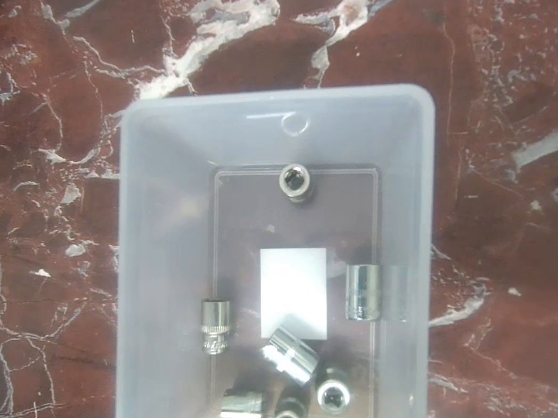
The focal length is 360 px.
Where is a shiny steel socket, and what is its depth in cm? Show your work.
Pixel: (288, 353)
Edge pixels: (268, 340), (314, 372)
Apparent size = √((314 − 268)² + (372 − 340)²) = 56 px
Actual size ≈ 2.6 cm
Distance from the camera = focal length × actual size / apparent size = 360 × 2.6 / 56 = 16.7 cm
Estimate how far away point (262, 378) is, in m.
0.196
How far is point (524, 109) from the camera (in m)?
0.174
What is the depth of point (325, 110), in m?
0.124
